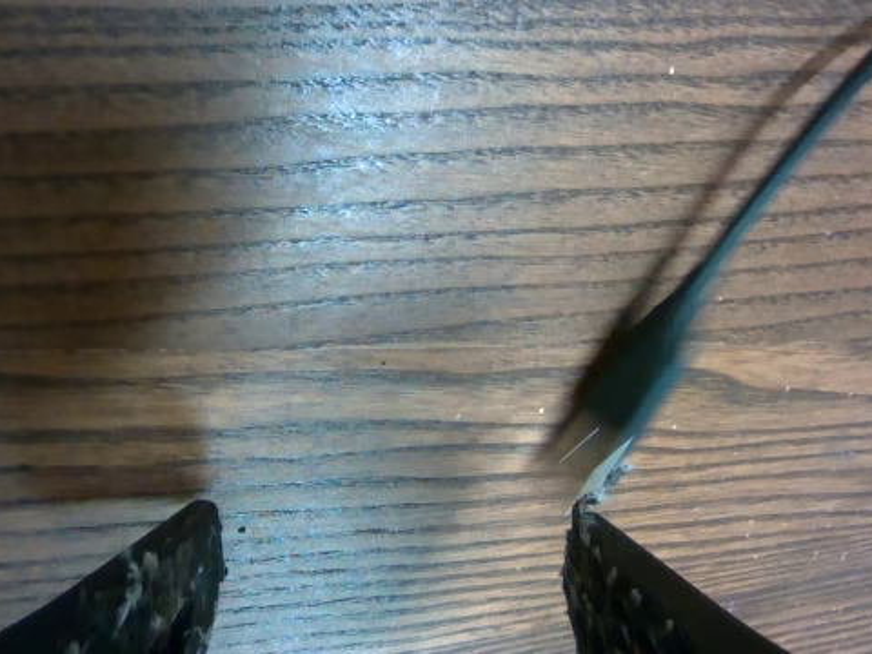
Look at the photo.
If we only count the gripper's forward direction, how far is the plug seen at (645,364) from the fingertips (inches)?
1.7 inches.

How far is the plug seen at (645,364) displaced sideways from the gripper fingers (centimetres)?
Right 5.5 centimetres.

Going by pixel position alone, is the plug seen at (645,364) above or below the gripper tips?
Above.

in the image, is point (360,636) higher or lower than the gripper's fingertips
Lower.

